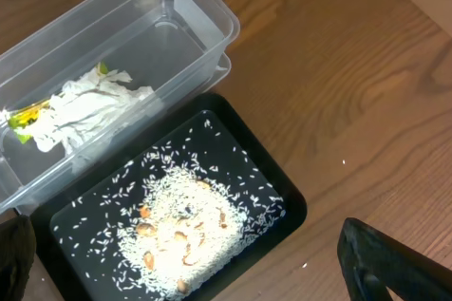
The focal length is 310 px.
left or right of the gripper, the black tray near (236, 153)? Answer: right
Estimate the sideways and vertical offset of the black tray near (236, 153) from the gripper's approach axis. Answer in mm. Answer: right: 68 millimeters; down: 119 millimeters
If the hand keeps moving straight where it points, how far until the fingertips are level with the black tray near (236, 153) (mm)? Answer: 279 millimeters
